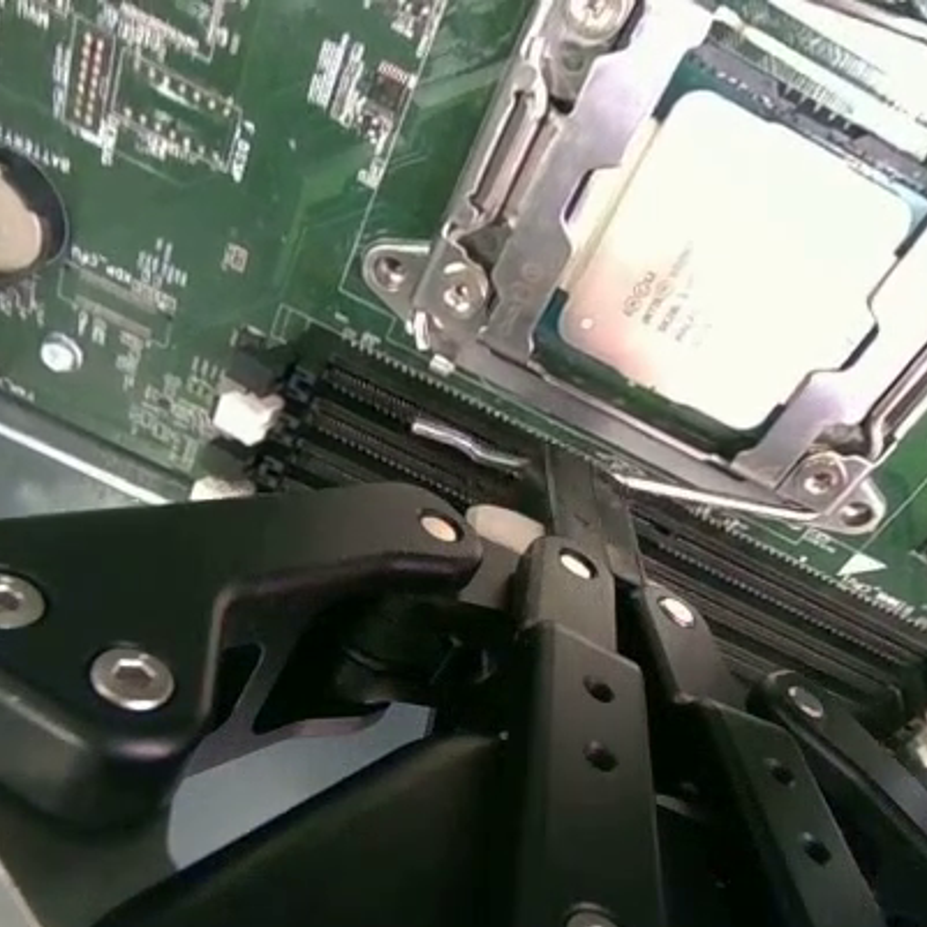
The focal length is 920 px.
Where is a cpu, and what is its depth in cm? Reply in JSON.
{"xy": [740, 243], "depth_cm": 13.7}
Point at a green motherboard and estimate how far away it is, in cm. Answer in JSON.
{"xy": [165, 347], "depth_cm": 17.4}
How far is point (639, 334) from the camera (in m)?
0.148
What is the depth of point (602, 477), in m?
0.160
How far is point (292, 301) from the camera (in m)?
0.164
